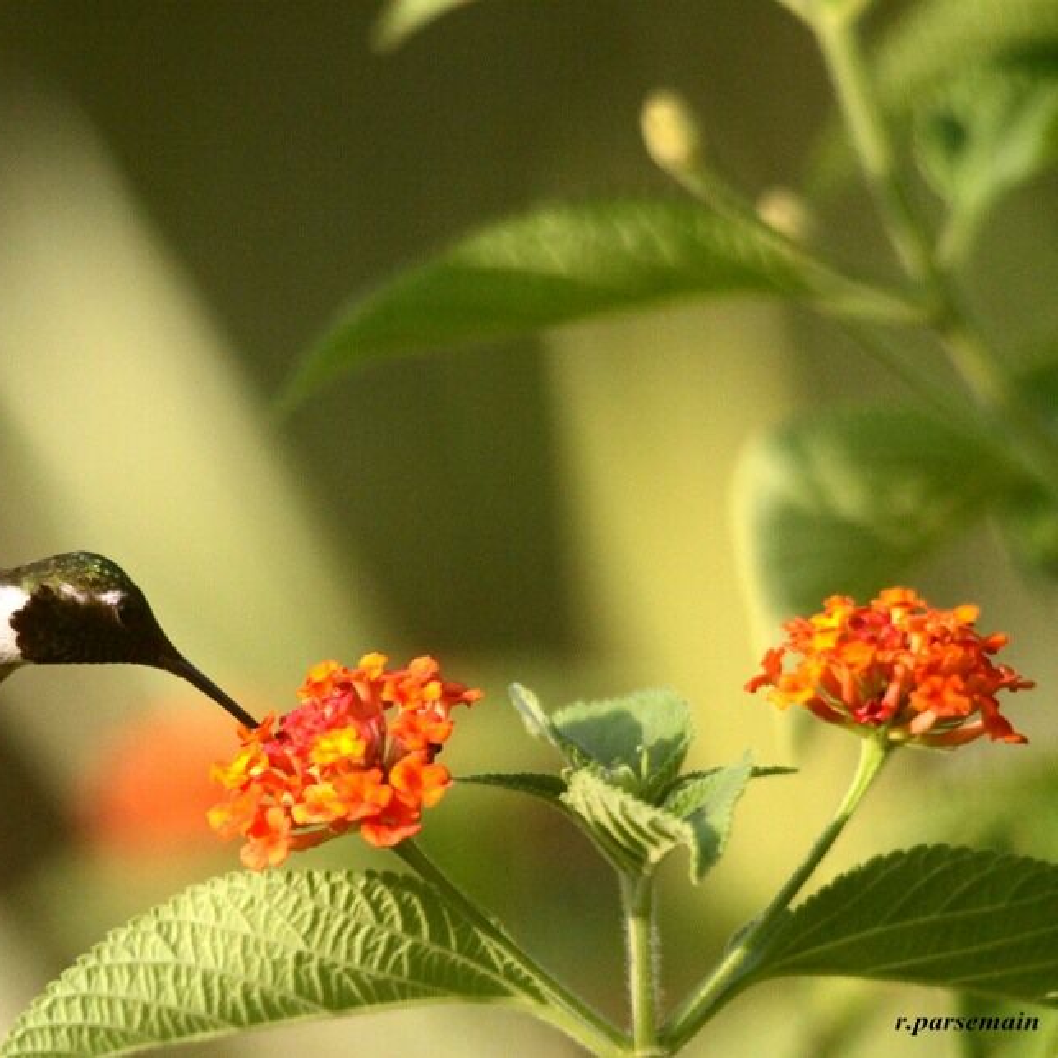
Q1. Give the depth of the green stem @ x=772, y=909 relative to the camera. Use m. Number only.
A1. 0.283

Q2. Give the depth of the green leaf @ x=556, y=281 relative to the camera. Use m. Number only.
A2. 0.345

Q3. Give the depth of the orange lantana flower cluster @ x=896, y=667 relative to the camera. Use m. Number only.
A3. 0.292

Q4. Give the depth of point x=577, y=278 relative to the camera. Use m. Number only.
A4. 0.344

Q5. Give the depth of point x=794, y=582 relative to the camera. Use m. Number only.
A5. 0.372

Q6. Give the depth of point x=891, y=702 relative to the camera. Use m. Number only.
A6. 0.293

